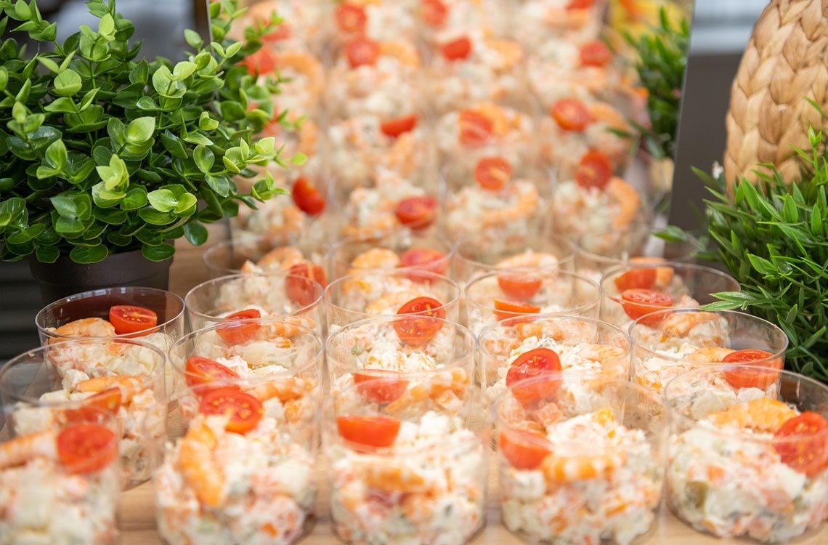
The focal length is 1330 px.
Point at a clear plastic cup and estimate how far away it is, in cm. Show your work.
Pixel: (701, 343)
Edge pixels: (632, 348), (786, 336)
Size in pixels = √((786 - 632)² + (348 - 336)²) = 154 px
Real size ≈ 8.1 cm
Distance from the camera = focal length · real size / size in pixels = 1330 · 8.1 / 154 = 70.0 cm
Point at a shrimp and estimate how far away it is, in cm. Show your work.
Pixel: (202, 465)
Edge pixels: (193, 425), (211, 506)
Size in pixels = √((211 - 193)² + (506 - 425)²) = 83 px
Real size ≈ 3.6 cm
Distance from the camera = focal length · real size / size in pixels = 1330 · 3.6 / 83 = 57.7 cm
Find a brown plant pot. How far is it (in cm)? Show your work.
Pixel: (99, 275)
Edge pixels: (34, 278), (168, 270)
Size in pixels = √((168 - 34)² + (278 - 270)²) = 134 px
Real size ≈ 7.3 cm
Distance from the camera = focal length · real size / size in pixels = 1330 · 7.3 / 134 = 72.5 cm
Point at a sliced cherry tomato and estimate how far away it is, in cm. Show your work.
Pixel: (232, 408)
Edge pixels: (203, 397), (261, 418)
Size in pixels = √((261 - 203)² + (418 - 397)²) = 62 px
Real size ≈ 2.9 cm
Distance from the camera = focal length · real size / size in pixels = 1330 · 2.9 / 62 = 62.2 cm
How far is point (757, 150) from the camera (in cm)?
74.9
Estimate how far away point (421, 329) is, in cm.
69.3
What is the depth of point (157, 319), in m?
0.717
